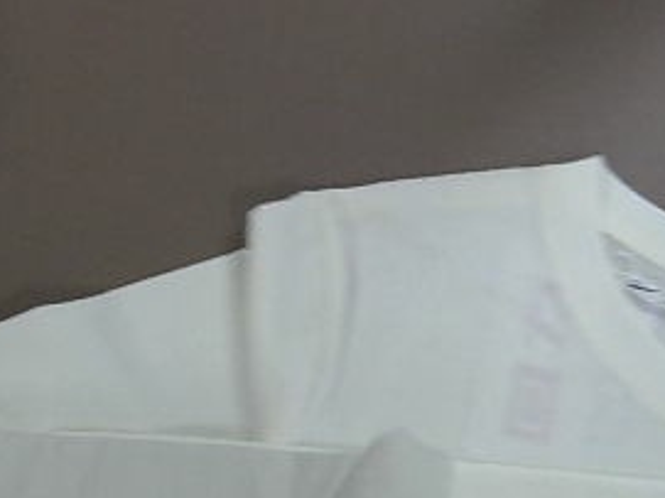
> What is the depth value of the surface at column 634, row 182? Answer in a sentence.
Seen from the camera, the surface at column 634, row 182 lies at a depth of 48.5 centimetres.
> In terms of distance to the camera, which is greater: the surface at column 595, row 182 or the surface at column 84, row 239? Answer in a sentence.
Of the surface at column 595, row 182 and the surface at column 84, row 239, the one with the larger depth is the surface at column 595, row 182.
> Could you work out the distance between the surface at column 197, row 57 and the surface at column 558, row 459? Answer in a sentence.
As the crow flies, the surface at column 197, row 57 to the surface at column 558, row 459 is 19.5 centimetres.
